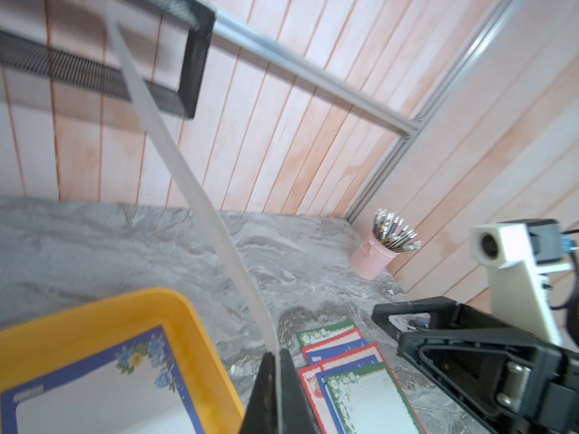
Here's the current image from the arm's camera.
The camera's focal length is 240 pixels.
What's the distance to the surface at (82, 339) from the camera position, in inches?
11.2
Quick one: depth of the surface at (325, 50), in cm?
53.8
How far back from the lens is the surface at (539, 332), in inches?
7.0
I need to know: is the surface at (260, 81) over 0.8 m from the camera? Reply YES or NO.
NO
